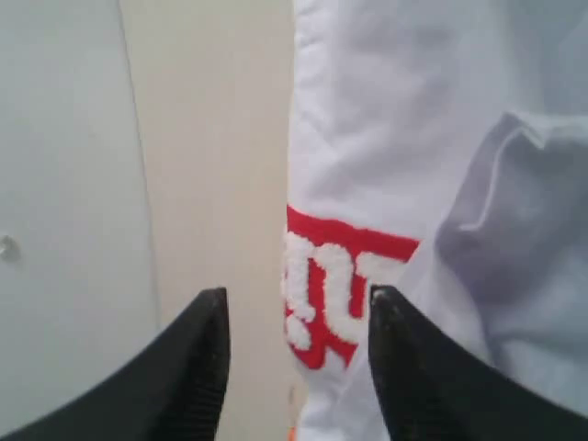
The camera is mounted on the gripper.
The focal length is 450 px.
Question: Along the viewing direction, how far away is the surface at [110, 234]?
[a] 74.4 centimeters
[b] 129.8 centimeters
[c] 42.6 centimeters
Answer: c

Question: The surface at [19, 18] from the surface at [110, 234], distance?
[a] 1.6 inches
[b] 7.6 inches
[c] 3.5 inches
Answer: b

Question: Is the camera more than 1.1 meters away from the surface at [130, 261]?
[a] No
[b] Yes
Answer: a

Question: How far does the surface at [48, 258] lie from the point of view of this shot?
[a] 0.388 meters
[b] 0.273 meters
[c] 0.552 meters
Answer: a

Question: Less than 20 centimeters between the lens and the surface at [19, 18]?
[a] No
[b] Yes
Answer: a

